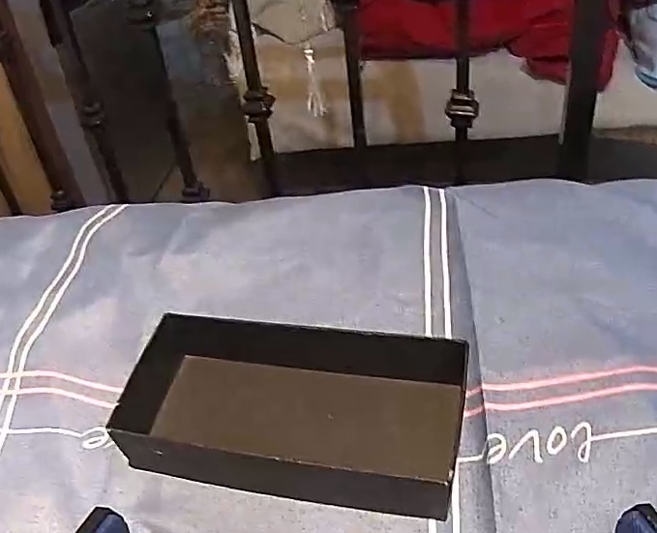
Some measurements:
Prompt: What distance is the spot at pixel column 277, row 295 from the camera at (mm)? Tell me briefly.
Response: It's 430 millimetres away.

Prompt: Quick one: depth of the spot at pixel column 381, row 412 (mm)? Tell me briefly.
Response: The depth is 351 millimetres.

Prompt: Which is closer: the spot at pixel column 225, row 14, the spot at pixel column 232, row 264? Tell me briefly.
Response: The spot at pixel column 232, row 264, it seems.

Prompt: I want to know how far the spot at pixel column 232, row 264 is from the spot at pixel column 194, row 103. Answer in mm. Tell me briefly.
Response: They're about 1536 millimetres apart.

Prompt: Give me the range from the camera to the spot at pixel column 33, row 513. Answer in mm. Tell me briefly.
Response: It's about 317 millimetres away.

